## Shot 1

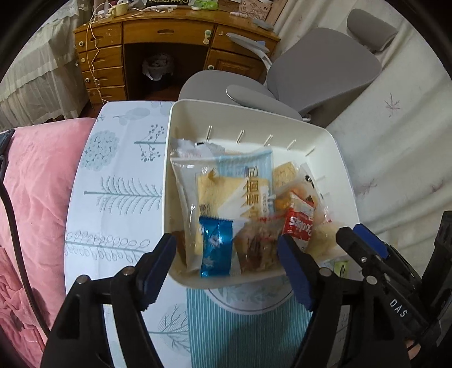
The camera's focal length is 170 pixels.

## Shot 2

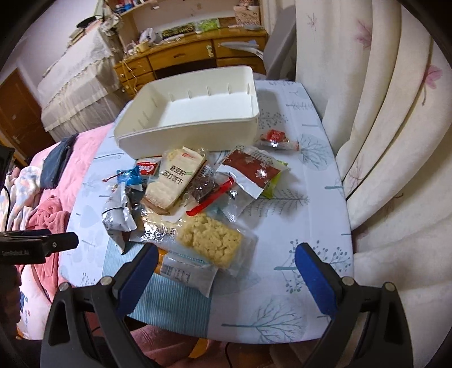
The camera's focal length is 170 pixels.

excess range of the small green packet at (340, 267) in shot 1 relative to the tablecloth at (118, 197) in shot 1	45 mm
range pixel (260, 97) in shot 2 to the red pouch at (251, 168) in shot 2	304 mm
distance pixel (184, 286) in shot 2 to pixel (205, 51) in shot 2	1262 mm
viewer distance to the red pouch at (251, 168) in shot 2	237 mm
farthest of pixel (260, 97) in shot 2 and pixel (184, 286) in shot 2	pixel (260, 97) in shot 2
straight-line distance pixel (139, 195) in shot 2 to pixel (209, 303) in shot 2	245 mm
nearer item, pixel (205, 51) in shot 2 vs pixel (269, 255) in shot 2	pixel (269, 255) in shot 2
